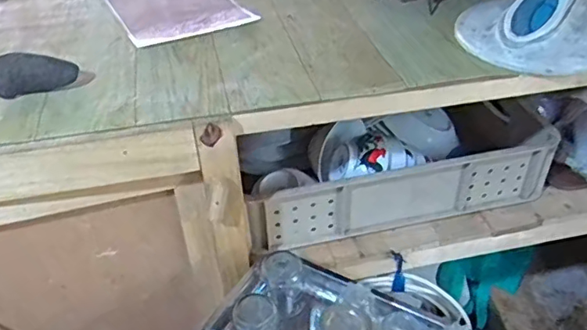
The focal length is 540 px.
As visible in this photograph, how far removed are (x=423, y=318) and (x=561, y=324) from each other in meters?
0.793

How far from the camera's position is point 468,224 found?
1.010 meters

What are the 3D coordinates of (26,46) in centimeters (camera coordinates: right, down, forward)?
(-43.3, -19.2, 87.2)

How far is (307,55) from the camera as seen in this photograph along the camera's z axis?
85.3 centimetres

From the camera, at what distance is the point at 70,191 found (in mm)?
732

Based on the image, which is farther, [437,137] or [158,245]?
[437,137]

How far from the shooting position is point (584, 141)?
1116 mm

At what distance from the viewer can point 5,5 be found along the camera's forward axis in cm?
102.8

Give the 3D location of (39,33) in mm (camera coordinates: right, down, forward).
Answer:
(-439, -228, 929)

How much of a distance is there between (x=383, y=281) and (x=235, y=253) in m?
0.304

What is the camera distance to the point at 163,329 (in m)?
0.967

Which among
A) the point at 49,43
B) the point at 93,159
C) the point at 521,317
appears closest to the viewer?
the point at 93,159

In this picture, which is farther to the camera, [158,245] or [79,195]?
[158,245]

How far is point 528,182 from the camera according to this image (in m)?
1.038

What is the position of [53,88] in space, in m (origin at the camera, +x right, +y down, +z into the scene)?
(-0.347, -0.110, 0.777)

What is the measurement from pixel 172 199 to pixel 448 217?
0.510 m

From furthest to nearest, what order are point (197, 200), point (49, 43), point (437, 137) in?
point (437, 137) → point (49, 43) → point (197, 200)

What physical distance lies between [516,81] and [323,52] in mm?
295

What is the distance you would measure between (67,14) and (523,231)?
3.111 feet

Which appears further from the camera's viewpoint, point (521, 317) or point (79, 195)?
point (521, 317)

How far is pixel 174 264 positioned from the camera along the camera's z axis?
0.908m

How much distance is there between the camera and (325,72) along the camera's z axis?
0.799 metres

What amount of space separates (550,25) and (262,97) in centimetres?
45.2
